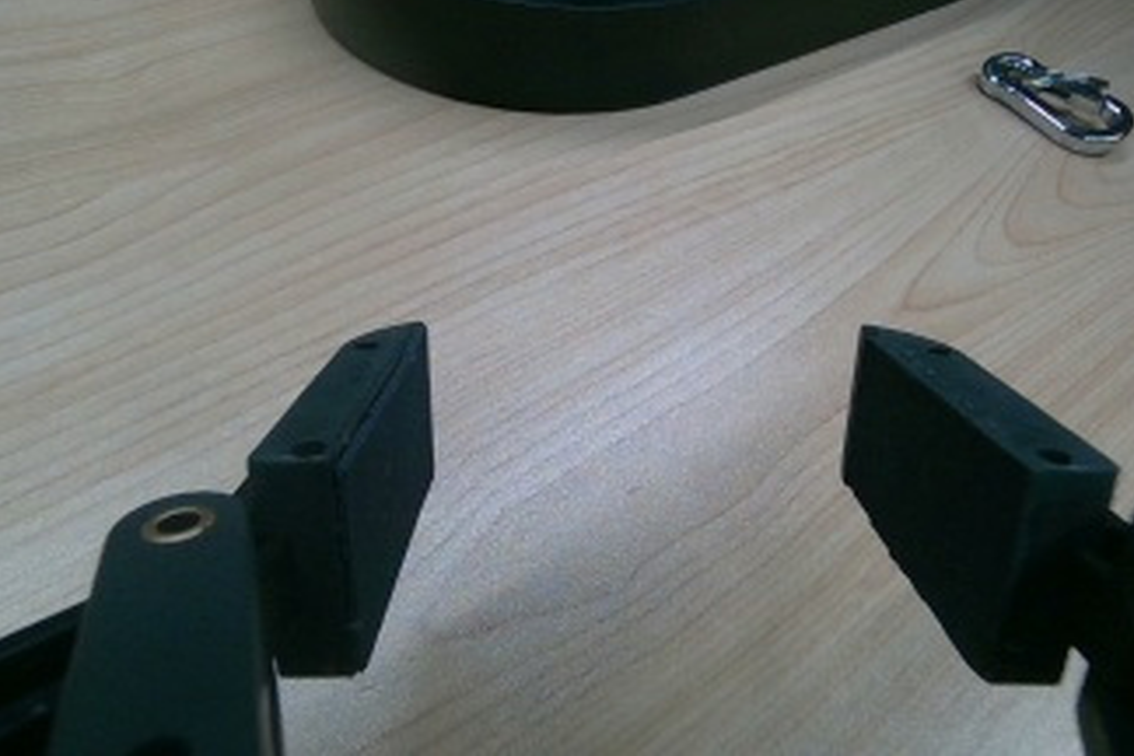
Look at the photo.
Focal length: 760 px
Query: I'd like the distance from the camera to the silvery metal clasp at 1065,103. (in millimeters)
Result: 233
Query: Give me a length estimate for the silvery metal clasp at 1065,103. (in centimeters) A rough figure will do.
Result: 4
